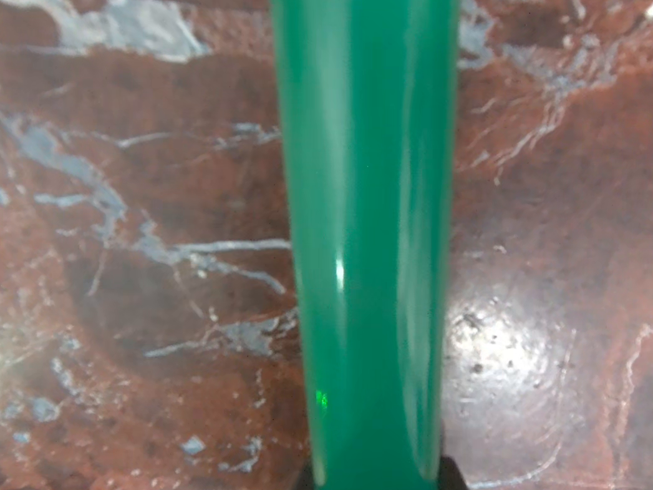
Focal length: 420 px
How far apart, point to point, are point (108, 482) and point (230, 137) (cm)?
About 8 centimeters, straight-line.

Tell me how much more distant point (285, 428) is than point (210, 120). Report lengths in cm.
Just about 2 centimeters.

Tell me the distance between the camera and point (181, 71). Report lengths in cm.
7 centimeters or so.

Point (173, 218) closer than point (108, 482)? Answer yes or no.
yes

How far is point (285, 428) to point (274, 347) (cm)?
They're about 2 centimeters apart.

Along the viewing direction, how far away is point (230, 137) (cm)?
7 centimeters.

